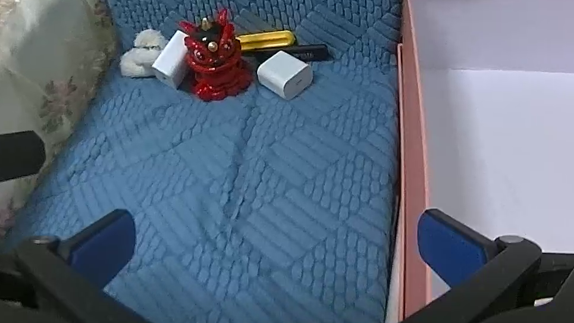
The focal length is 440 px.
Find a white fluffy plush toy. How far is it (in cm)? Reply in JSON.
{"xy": [139, 57], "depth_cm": 48.3}
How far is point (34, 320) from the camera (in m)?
0.055
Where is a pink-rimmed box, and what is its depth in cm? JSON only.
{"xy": [562, 114], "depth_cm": 38.5}
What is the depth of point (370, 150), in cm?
40.2
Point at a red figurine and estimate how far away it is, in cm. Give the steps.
Pixel: (222, 74)
Opposite edges: (203, 18), (226, 96)
Size in pixels = sqrt((226 - 203)^2 + (96 - 18)^2) = 81 px
True size: about 8.9 cm
Depth = focal length * true size / size in pixels = 440 * 8.9 / 81 = 48.3 cm
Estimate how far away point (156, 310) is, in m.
0.319
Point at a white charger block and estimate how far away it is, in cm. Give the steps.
Pixel: (285, 74)
Opposite edges: (266, 61), (305, 88)
Size in pixels = sqrt((305 - 266)^2 + (88 - 61)^2) = 47 px
True size: about 5.1 cm
Depth = focal length * true size / size in pixels = 440 * 5.1 / 47 = 47.7 cm
